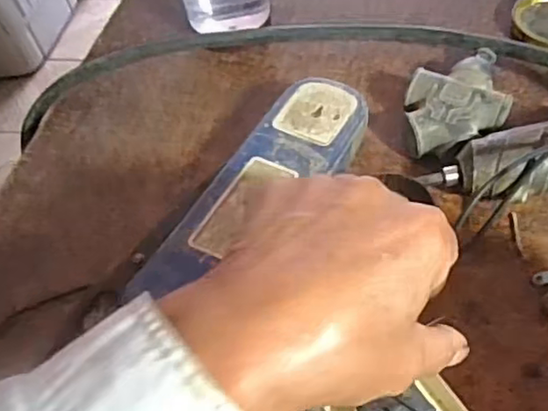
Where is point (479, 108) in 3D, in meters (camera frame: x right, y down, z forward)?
(0.135, -0.064, 0.390)

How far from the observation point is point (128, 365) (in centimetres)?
20.0

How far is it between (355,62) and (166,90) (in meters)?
0.14

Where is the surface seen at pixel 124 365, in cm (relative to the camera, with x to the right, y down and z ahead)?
(-4.7, 5.1, 20.0)

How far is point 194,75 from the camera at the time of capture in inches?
19.06

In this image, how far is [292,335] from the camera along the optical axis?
201 millimetres

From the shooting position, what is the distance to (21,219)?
422mm

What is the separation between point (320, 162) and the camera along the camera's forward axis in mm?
380

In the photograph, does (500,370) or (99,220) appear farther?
(99,220)

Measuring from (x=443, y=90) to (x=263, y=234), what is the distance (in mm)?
222

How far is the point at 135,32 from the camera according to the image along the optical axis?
0.53 metres

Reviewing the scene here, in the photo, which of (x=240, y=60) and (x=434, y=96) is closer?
(x=434, y=96)

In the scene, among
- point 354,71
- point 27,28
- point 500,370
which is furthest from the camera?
point 27,28

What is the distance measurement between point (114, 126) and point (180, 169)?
6.8 cm

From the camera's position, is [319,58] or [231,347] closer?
[231,347]

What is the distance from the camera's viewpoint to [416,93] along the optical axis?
414 mm

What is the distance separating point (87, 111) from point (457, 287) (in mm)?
297

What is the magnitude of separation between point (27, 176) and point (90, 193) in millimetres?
49

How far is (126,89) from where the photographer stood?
19.03 inches

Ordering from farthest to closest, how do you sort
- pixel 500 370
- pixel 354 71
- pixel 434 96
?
1. pixel 354 71
2. pixel 434 96
3. pixel 500 370

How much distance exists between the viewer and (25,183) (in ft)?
1.45

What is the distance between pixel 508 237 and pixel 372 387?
18.5 centimetres

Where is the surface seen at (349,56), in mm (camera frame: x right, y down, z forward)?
(60, -116, 481)
